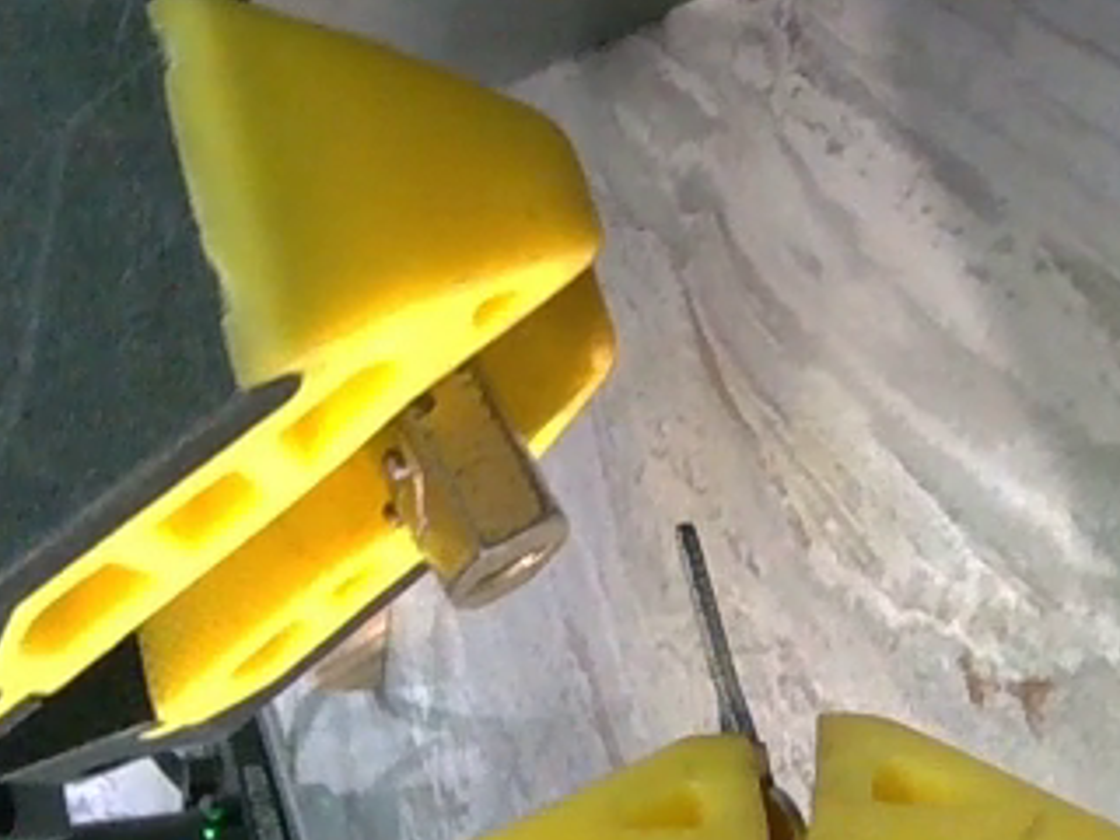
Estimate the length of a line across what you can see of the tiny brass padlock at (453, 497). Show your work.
Actual size ≈ 1.3 cm
Opposite edges: (404, 527), (528, 454)
Size in the image = sqrt((528 - 404)^2 + (527 - 454)^2) = 144 px
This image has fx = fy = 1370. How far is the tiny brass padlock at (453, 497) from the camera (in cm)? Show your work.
Distance = focal length * actual size / size in the image = 1370 * 1.3 / 144 = 12.4 cm
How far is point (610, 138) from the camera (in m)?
0.19
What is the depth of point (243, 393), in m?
0.10
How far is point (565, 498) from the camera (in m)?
0.20
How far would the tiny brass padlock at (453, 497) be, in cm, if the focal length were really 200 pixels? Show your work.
Distance = focal length * actual size / size in the image = 200 * 1.3 / 144 = 1.8 cm
